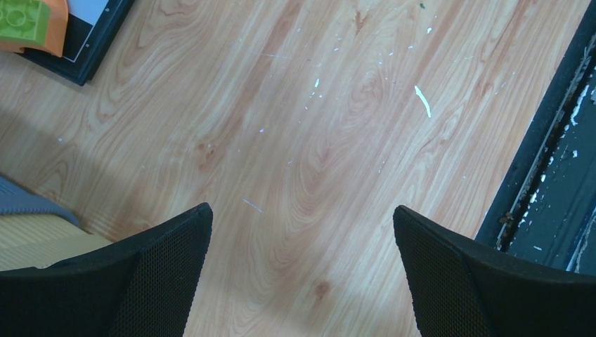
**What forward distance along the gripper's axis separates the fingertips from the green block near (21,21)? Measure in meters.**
approx. 0.148 meters

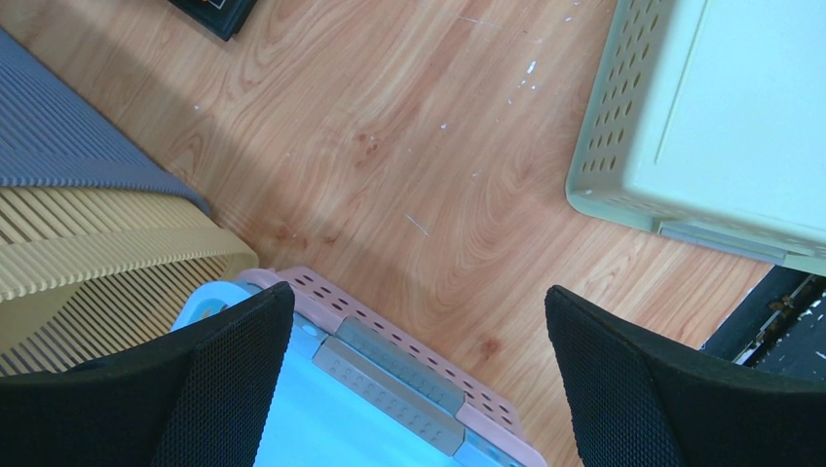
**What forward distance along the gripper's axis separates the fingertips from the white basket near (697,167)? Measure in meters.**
approx. 0.076 meters

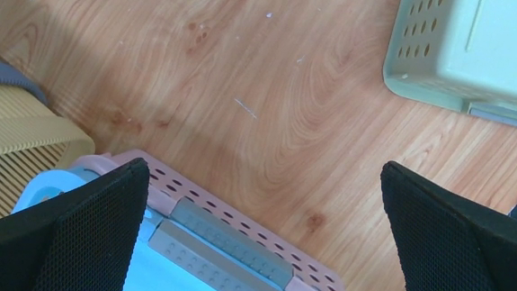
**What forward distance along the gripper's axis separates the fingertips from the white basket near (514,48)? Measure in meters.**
approx. 0.077 meters

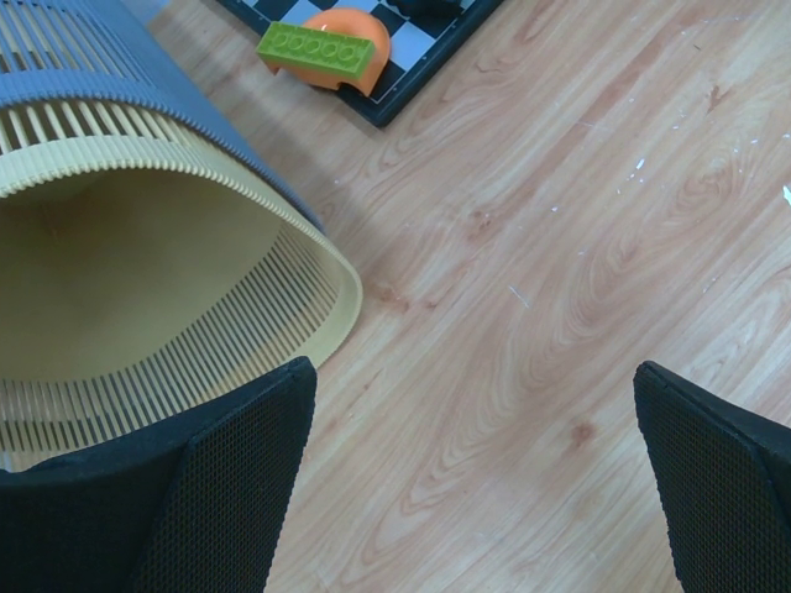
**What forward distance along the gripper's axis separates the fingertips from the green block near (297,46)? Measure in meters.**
approx. 0.349 meters

